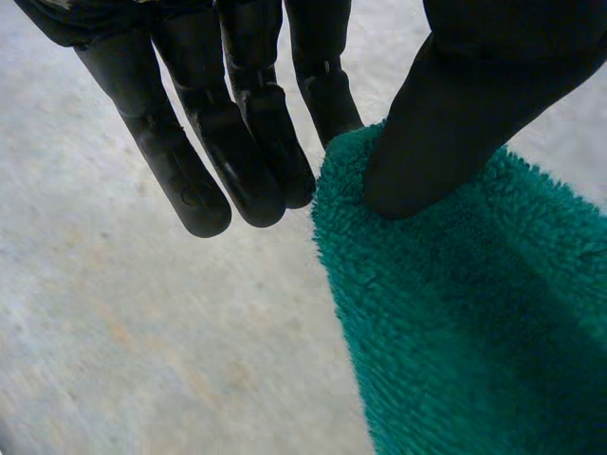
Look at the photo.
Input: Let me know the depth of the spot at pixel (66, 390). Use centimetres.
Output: 56.8 cm
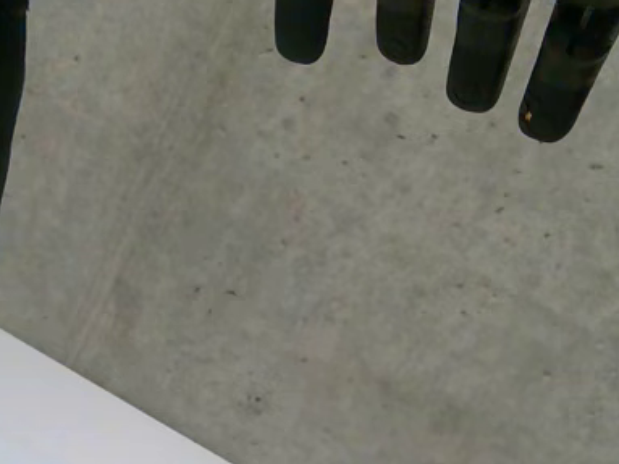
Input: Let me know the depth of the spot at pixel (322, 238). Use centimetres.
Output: 66.4 cm
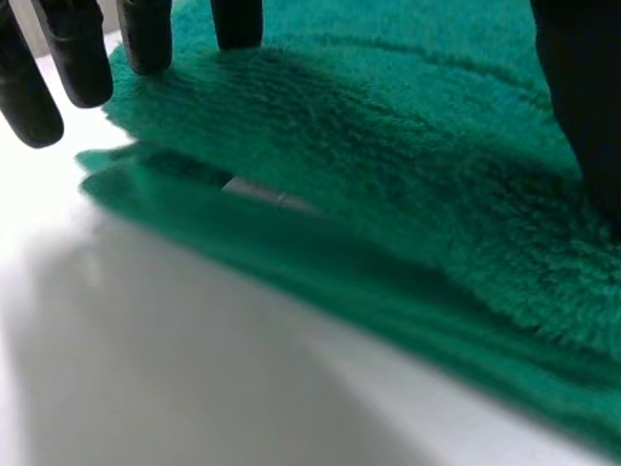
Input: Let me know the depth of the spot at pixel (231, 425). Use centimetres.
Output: 20.2 cm
